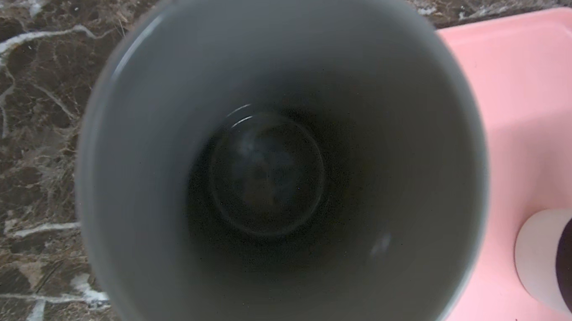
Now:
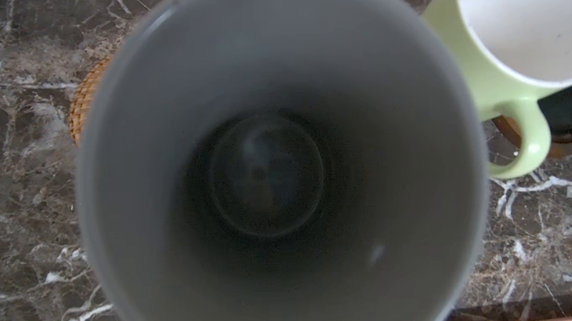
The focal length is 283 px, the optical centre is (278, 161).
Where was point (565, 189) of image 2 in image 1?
out of view
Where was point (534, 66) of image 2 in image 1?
out of view
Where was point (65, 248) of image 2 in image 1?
out of view
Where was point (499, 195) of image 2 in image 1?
out of view
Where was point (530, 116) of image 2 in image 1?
out of view
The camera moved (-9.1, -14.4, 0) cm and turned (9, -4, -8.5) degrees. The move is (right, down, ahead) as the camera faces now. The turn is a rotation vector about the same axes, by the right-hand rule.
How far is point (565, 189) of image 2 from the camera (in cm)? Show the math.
Same point in image 1: out of view, so can't triangulate
Estimated depth ≈ 24.4 cm
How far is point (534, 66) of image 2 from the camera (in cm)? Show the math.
Same point in image 1: out of view, so can't triangulate
Estimated depth ≈ 17.0 cm
